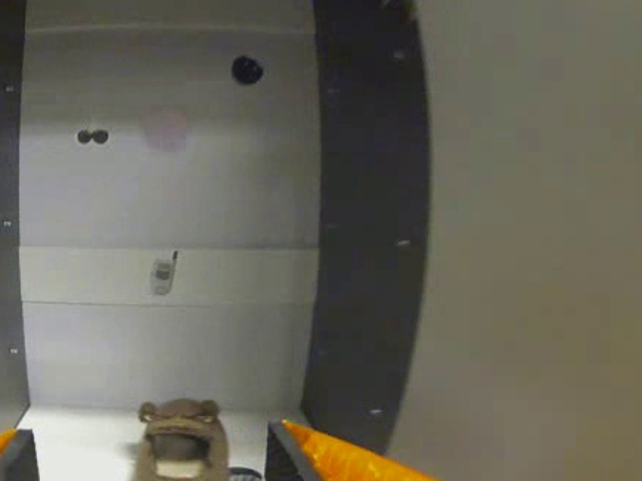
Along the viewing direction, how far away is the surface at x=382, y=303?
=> 411 mm
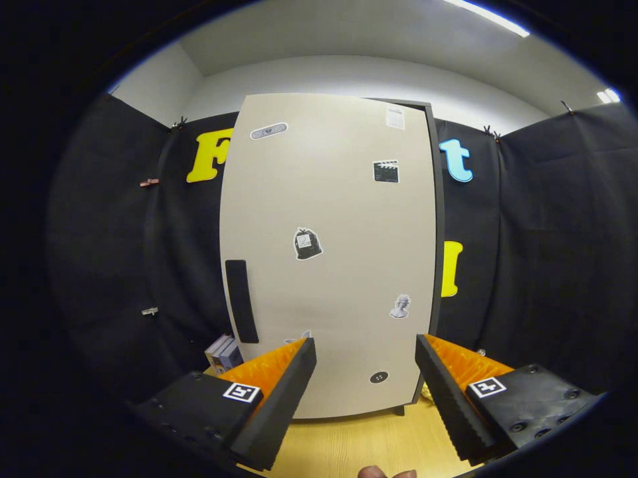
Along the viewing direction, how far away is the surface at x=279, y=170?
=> 273 mm
